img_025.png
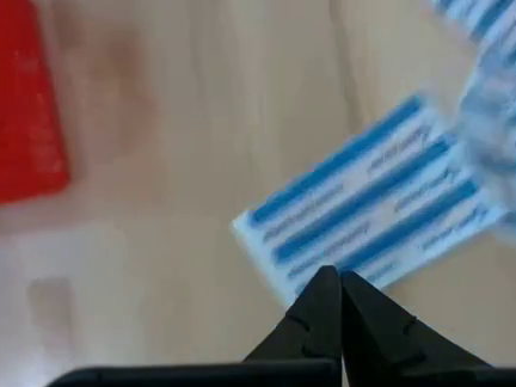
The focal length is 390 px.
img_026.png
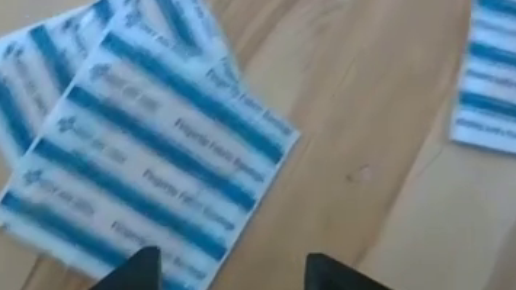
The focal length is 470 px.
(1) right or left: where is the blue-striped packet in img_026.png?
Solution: left
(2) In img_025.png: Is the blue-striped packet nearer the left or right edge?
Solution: right
